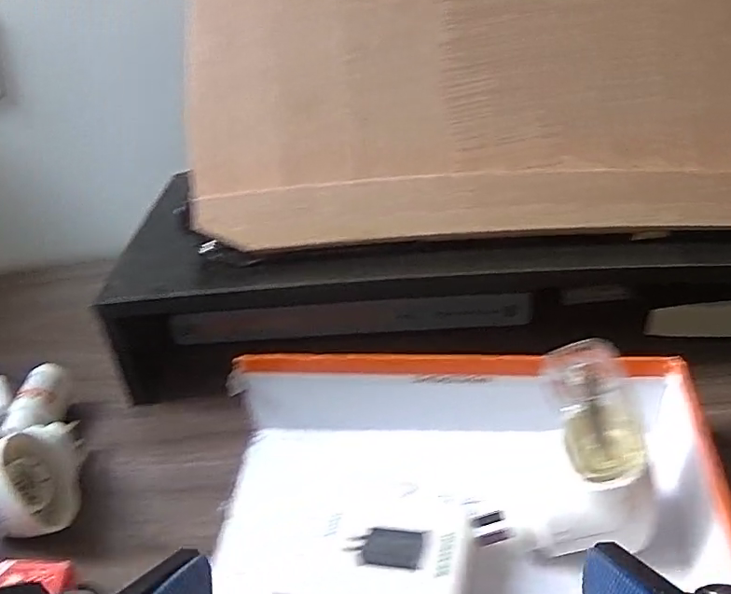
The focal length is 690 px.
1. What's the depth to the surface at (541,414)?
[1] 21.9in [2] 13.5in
2
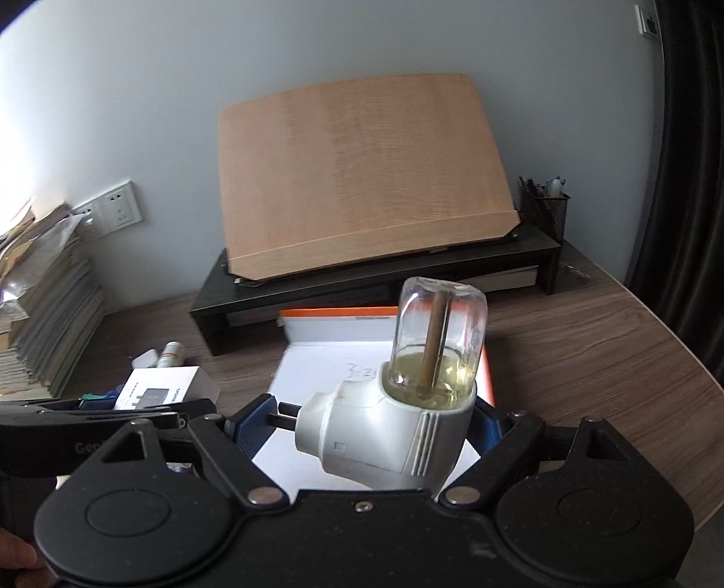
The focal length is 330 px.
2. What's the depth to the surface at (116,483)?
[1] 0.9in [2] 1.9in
2
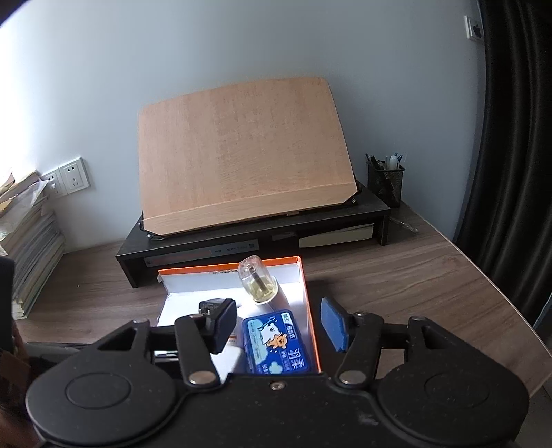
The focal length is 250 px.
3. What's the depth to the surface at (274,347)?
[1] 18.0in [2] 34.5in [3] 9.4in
3
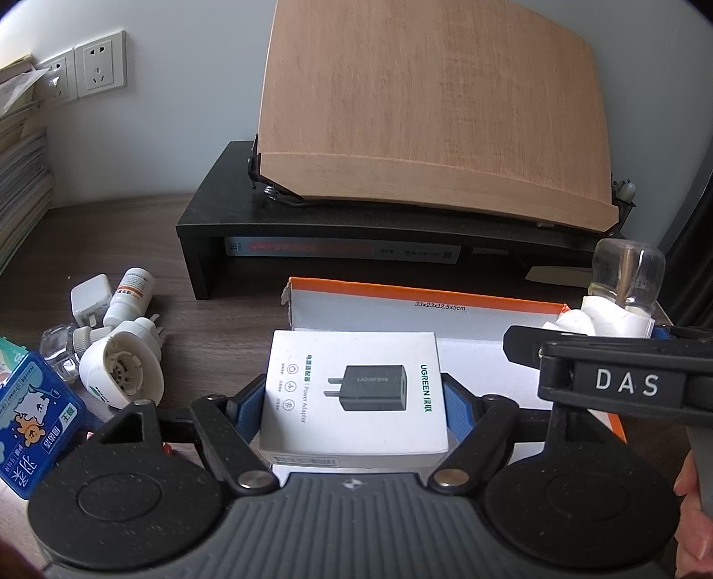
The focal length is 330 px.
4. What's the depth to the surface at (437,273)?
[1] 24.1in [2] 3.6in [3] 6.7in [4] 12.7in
4
